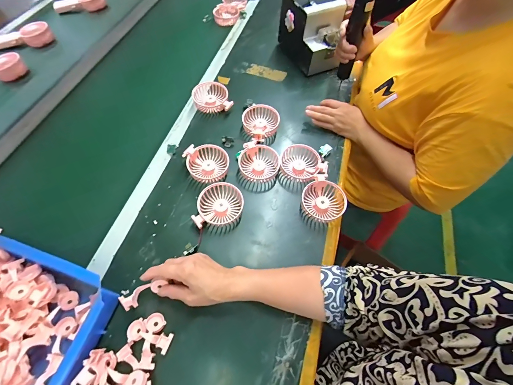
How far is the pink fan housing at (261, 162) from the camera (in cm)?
58.0
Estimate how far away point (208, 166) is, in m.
0.55
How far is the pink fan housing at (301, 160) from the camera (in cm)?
57.6
